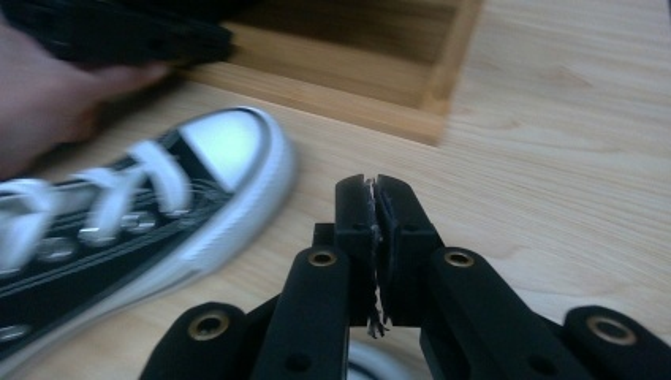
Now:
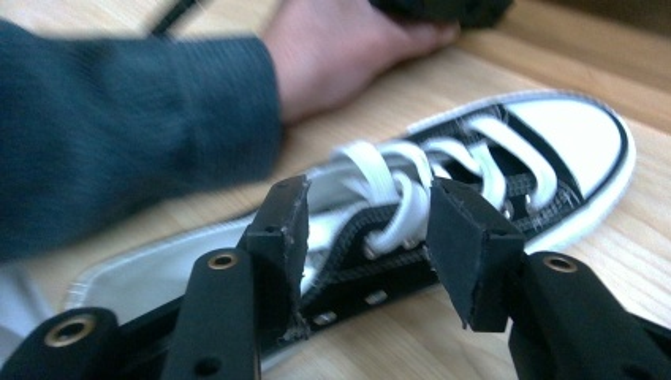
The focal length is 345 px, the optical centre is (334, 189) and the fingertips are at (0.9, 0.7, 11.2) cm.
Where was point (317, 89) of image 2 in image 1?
out of view
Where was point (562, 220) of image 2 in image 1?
[212, 216]
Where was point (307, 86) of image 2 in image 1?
out of view
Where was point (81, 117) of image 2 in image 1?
out of view
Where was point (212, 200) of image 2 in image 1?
out of view
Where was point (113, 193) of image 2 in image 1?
out of view
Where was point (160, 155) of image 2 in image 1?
out of view
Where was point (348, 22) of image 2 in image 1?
[16, 74]
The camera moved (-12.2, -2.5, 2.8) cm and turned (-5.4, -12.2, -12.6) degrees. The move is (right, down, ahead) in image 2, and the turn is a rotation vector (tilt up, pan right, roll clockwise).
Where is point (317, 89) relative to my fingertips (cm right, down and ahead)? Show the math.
Same point in image 1: out of view, so can't triangulate
Depth ≈ 18.7 cm
Right of the camera = (x - centre x) × depth / focal length = (317 - 334) × 18.7 / 345 = -0.9 cm
Down from the camera = (y - centre y) × depth / focal length = (89 - 189) × 18.7 / 345 = -5.4 cm
From the fingertips = (right, down, depth) - fingertips = (-0.9, -5.4, 18.7) - (0.9, 0.7, 11.2) = (-1.8, -6.1, 7.5) cm
Is that point where the fingertips would close? no
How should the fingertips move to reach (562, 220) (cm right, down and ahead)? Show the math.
Same point in image 1: (212, 216)
Lens distortion: small
Without the rotation = (212, 216) rotated by (5.4, 12.2, 12.6) degrees = (290, 165)
Parallax in x = 290 - 562 = -272 px
Pixels from centre = 290 - 334 = -44 px
Depth = (focal length × move right - pixels from centre × move ahead) / parallax = (345 × (-12.2) - (-44) × 2.8) / (-272) = (-4209 - (-123.2)) / (-272) = -4085.8 / (-272) = 15.0 cm
Right of the camera = (x - centre x) × depth / focal length = (562 - 334) × 15.0 / 345 = 9.9 cm
Down from the camera = (y - centre y) × depth / focal length = (220 - 189) × 15.0 / 345 = 1.3 cm
From the fingertips = (right, down, depth) - fingertips = (9.9, 1.3, 15.0) - (0.9, 0.7, 11.2) = (9.0, 0.6, 3.8) cm
Is that point where the fingertips would close? no
